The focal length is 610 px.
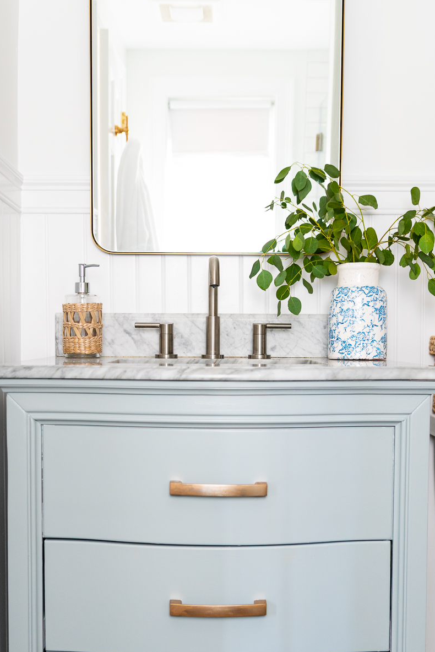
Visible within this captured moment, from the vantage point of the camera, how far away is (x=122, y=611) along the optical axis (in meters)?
0.99

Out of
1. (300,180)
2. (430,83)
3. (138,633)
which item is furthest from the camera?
(430,83)

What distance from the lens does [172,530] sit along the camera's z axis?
100 centimetres

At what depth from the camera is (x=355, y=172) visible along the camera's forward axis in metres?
1.58

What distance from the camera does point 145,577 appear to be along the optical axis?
99 centimetres

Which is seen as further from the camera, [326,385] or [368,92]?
[368,92]

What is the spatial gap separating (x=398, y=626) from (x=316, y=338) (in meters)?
0.70

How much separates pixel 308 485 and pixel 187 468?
0.21 meters

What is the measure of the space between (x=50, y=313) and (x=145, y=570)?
0.75 m

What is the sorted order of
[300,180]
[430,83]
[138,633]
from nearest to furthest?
[138,633], [300,180], [430,83]

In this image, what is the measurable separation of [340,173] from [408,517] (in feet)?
2.83

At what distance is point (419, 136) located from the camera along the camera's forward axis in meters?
1.60

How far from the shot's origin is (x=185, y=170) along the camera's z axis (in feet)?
5.04

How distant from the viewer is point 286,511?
3.33 feet

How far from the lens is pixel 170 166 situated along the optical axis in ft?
5.03

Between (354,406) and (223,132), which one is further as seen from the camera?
(223,132)

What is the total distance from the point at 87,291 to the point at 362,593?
0.82m

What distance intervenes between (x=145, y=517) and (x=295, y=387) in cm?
33

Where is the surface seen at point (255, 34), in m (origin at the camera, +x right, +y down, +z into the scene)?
(0.09, -0.69, 1.55)

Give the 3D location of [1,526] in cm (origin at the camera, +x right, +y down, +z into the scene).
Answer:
(-49, 45, 132)

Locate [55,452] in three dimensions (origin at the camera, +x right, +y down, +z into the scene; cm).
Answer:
(-28, 22, 102)

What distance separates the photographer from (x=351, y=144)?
5.19 ft
